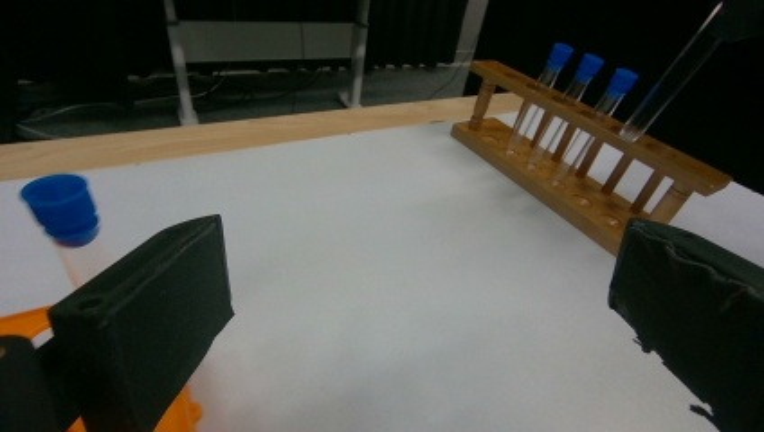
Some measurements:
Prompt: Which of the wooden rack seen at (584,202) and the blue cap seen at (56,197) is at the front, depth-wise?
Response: The blue cap

